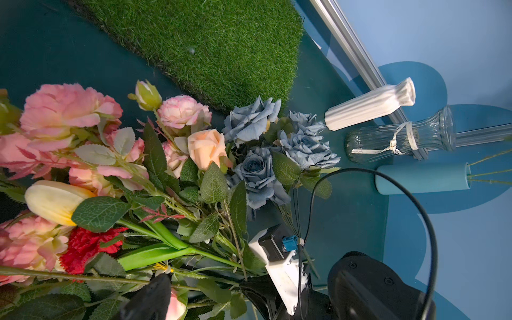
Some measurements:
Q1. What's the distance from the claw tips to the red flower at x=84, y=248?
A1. 16.9 cm from the fingertips.

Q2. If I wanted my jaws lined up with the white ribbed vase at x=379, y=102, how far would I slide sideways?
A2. About 27.0 cm right, I think.

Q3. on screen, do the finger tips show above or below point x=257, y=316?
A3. The finger tips appear above point x=257, y=316 in the photo.

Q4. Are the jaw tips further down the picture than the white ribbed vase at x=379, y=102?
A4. Yes.

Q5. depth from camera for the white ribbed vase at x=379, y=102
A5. Looks like 38.0 cm.

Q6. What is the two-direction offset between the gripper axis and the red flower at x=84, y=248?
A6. You'd move 15.4 cm left and 4.2 cm down.

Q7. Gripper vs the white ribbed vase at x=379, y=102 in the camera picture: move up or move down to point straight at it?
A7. Looks like up.

